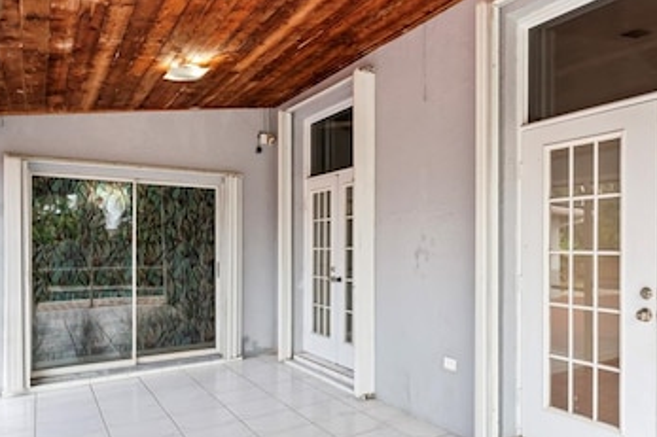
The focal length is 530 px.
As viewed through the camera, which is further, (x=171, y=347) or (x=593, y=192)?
(x=171, y=347)

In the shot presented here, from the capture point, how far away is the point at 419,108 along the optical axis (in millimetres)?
3934

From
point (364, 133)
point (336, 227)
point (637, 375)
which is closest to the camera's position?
point (637, 375)

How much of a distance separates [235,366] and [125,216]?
1.91 m

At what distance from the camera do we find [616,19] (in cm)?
266

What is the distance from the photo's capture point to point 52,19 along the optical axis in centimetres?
333

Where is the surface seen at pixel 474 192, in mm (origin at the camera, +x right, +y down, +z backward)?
(966, -174, -3342)

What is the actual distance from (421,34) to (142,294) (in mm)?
3926

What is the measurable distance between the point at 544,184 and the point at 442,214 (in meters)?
0.85

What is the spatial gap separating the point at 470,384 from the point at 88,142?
4358 mm

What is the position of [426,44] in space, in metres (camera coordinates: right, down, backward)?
(0.75, -1.27, -3.86)

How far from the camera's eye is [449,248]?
3572 mm

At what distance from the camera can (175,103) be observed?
18.5 ft

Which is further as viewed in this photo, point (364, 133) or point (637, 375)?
point (364, 133)

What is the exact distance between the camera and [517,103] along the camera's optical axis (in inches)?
124

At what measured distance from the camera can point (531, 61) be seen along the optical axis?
124 inches

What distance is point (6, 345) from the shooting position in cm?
516

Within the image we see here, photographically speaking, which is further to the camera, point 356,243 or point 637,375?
point 356,243

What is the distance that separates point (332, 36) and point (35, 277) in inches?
143

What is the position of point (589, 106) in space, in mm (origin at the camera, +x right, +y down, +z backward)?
(1455, -626, -2740)

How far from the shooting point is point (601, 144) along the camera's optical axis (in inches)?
104

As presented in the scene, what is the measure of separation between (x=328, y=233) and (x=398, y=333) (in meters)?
1.73

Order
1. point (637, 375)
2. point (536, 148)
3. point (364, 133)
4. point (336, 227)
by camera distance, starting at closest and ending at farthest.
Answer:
point (637, 375), point (536, 148), point (364, 133), point (336, 227)
